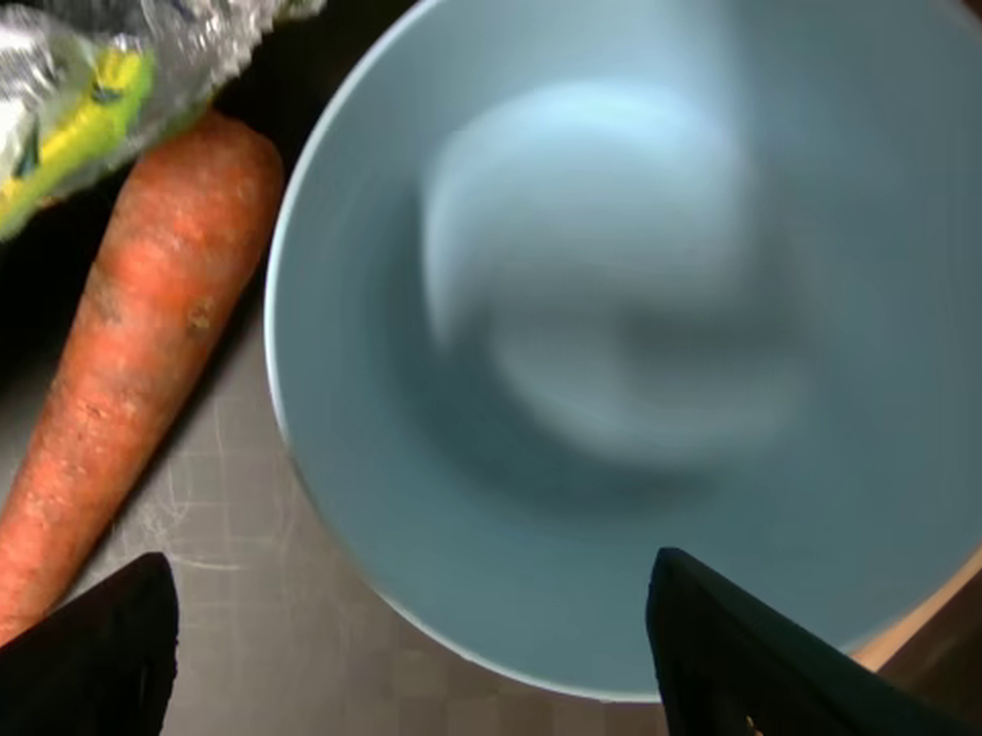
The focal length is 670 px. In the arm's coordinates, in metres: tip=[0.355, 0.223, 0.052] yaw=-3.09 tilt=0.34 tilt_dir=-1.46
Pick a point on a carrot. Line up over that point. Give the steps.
Carrot: pixel (187, 236)
Going straight down, the gripper lands at: (398, 565)
Offset right in the image ≈ -0.038 m
Offset up in the image ≈ 0.055 m
Image right, in the arm's axes = (cos(yaw), sin(yaw)) = (cos(-3.09), sin(-3.09)) = (-0.999, -0.052)
Image up, in the arm's axes = (-sin(yaw), cos(yaw)) = (0.052, -0.999)
Move = offset right · image right + offset up · image up = -0.038 · (-0.999, -0.052) + 0.055 · (0.052, -0.999) = (0.041, -0.053) m
New position = tip + move = (0.355, 0.223) + (0.041, -0.053) = (0.396, 0.170) m
Length of the move = √(0.041² + (-0.053)²) = 0.067 m
Lined up to begin with (within 0.02 m)? 0.067 ≥ 0.02, so no
